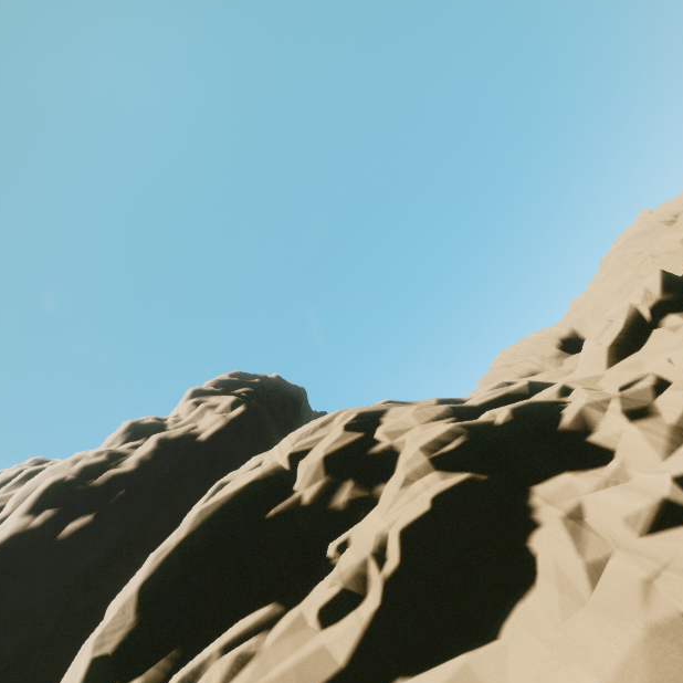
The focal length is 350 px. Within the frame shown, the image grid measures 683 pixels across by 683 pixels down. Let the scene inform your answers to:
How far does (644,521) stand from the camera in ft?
24.3

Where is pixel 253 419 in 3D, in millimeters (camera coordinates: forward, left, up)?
(33802, 8382, -7539)

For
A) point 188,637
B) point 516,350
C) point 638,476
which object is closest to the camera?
point 638,476

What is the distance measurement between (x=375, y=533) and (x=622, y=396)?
8246 mm

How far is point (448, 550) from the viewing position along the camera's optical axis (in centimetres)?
909

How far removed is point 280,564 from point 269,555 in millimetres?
468

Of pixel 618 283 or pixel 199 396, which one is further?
pixel 199 396

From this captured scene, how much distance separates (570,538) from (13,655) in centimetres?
3038

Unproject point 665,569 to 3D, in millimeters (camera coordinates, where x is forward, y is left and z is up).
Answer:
(6480, -6063, -4283)

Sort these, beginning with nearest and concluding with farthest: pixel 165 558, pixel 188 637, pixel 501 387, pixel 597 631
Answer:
pixel 597 631 < pixel 188 637 < pixel 165 558 < pixel 501 387

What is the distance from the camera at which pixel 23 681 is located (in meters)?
19.2

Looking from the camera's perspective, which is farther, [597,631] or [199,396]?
[199,396]

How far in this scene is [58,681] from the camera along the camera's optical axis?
1964 cm

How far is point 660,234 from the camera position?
20.2 metres

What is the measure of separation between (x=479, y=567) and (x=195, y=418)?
106 feet

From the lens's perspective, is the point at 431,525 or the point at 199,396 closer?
the point at 431,525

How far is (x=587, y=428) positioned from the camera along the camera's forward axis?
1031cm

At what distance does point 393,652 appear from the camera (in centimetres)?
790

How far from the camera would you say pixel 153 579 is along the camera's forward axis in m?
11.2

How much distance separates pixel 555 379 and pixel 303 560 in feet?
63.2

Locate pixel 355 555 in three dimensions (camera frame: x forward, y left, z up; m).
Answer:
(9.42, -0.37, -5.77)

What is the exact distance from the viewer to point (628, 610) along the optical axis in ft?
20.2

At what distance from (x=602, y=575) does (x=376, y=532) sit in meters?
5.01
